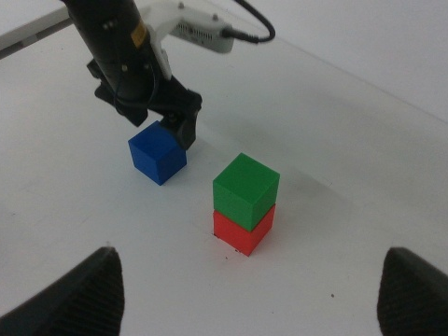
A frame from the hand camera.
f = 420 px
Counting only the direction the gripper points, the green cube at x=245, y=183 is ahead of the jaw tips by 28.5 centimetres.
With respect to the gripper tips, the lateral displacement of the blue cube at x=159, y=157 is 8.9 centimetres left.
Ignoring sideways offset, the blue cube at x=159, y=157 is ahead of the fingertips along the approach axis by 37.4 centimetres.
